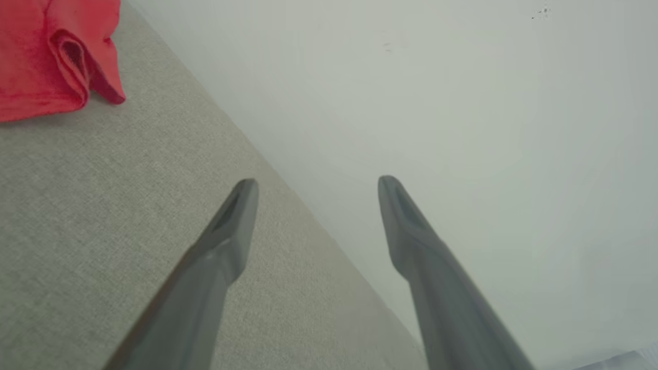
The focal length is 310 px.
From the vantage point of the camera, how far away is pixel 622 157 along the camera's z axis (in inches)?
25.45

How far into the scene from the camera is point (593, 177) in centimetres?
67.2

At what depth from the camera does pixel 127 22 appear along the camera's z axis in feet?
1.039

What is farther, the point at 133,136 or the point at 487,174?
the point at 487,174

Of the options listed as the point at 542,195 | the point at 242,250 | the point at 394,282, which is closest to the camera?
the point at 242,250

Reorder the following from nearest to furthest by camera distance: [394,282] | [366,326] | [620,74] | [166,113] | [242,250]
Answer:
[242,250], [166,113], [366,326], [620,74], [394,282]

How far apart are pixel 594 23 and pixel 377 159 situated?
47.9 centimetres

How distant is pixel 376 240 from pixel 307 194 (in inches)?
8.45

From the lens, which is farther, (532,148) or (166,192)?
(532,148)

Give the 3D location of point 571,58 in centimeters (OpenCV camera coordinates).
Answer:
(46.5, -24.2, 54.8)

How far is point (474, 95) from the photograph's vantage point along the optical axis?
1.928ft

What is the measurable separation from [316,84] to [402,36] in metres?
0.181

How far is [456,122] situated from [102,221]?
60.8 centimetres

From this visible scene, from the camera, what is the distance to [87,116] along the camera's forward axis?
21.4cm

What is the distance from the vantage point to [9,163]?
0.523ft

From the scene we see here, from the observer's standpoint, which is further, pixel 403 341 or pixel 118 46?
pixel 403 341

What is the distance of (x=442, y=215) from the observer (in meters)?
0.731

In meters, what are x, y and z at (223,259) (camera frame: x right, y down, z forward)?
(-0.027, 0.019, 0.078)

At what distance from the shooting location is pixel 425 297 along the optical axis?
6.8 cm

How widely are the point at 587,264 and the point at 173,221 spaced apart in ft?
3.316

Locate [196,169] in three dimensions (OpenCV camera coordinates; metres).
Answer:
(-0.127, -0.015, 0.292)

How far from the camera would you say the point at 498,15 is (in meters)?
0.515

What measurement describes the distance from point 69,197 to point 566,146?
2.682 ft
